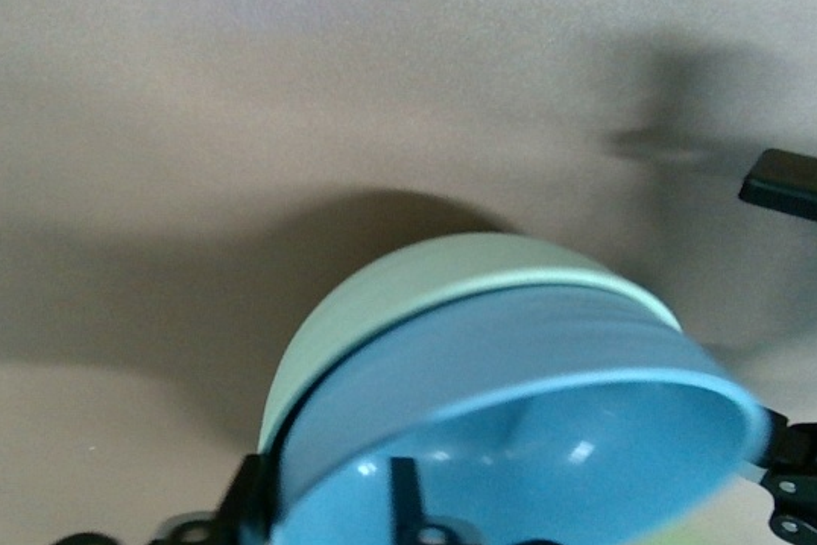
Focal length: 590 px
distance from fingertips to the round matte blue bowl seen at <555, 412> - 3 inches
